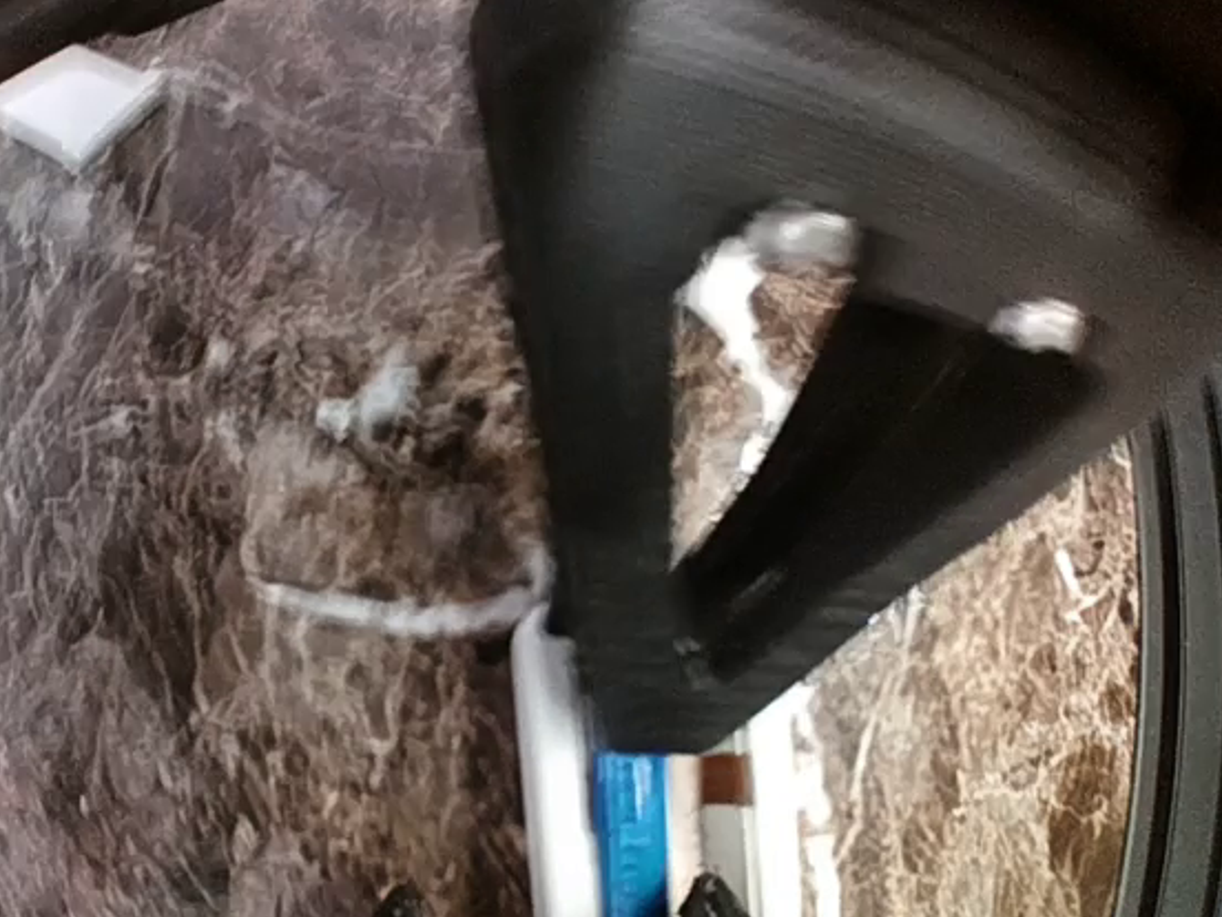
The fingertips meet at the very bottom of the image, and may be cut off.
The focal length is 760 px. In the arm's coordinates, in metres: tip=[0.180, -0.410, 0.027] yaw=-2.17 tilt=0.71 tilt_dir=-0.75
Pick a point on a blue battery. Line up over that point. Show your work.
Blue battery: at (629, 780)
Spot straight below the gripper: (557, 915)
Offset right in the picture ≈ 0.008 m
Offset up in the picture ≈ 0.019 m
Picture right, in the arm's axes = (cos(yaw), sin(yaw)) = (cos(-2.17), sin(-2.17)) = (-0.564, -0.826)
Picture up, in the arm's axes = (-sin(yaw), cos(yaw)) = (0.826, -0.564)
Move = offset right × picture right + offset up × picture up = 0.008 × (-0.564, -0.826) + 0.019 × (0.826, -0.564) = (0.011, -0.017) m
Goal = tip + move = (0.180, -0.410) + (0.011, -0.017) = (0.191, -0.427) m
Length of the move = √(0.011² + (-0.017)²) = 0.02025 m
Lined up before moving (within 0.02 m)? 0.02025 ≥ 0.02, so no
